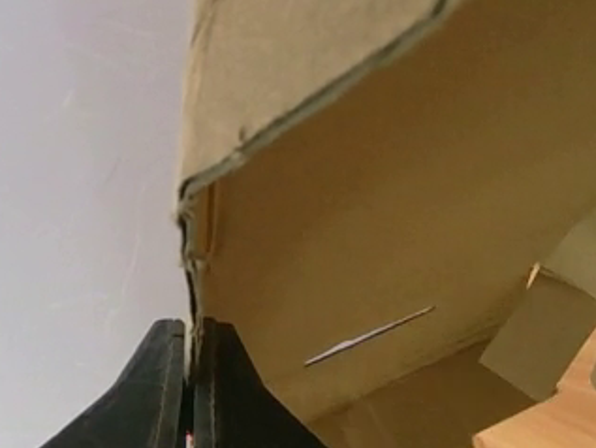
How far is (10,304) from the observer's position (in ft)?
1.941

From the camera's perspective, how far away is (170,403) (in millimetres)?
101

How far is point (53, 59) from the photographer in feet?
1.929

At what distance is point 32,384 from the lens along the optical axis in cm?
60.1

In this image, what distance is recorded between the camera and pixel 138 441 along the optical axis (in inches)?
3.47

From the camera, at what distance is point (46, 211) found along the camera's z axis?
0.594 meters

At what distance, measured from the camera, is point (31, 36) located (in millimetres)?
582

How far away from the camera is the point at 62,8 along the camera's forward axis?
587 millimetres
